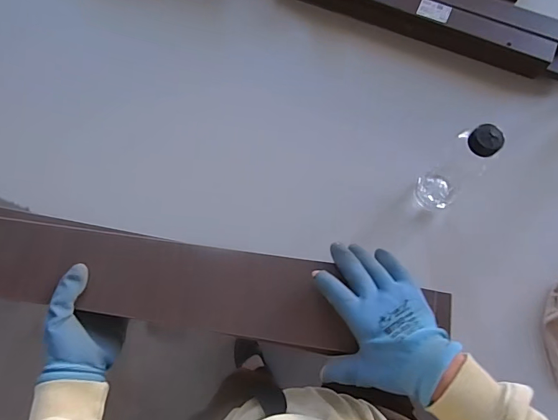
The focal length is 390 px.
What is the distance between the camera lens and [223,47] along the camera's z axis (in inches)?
32.39

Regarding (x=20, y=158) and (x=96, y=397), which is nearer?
(x=96, y=397)

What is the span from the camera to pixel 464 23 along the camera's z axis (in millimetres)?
723

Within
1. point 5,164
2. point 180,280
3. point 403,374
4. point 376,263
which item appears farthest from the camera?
point 5,164

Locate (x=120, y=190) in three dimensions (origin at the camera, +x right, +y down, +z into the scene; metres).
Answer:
(-0.337, -0.042, 0.846)

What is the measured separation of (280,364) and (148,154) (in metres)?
0.802

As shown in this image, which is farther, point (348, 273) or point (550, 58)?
point (550, 58)

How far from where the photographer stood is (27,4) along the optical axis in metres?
0.823

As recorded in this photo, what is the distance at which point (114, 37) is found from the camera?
822 millimetres

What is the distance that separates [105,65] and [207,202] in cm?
36.1

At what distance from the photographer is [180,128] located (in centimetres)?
85.5

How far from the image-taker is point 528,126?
0.727 meters

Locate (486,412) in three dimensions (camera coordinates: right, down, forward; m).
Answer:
(0.183, 0.178, 0.338)

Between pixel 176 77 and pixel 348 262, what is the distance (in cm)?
59.7

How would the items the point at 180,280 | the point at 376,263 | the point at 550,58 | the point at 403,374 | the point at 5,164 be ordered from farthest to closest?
the point at 5,164 > the point at 550,58 > the point at 180,280 > the point at 376,263 > the point at 403,374

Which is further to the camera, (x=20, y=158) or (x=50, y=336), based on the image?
(x=20, y=158)

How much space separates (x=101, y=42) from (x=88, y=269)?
0.544m

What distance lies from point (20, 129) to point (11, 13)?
0.814 feet

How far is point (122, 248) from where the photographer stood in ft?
1.687

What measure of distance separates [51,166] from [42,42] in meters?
0.257

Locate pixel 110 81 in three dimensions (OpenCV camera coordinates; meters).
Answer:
(-0.359, -0.274, 0.835)

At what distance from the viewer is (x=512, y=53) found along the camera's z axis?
0.711 metres

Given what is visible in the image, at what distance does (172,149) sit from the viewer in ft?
2.808
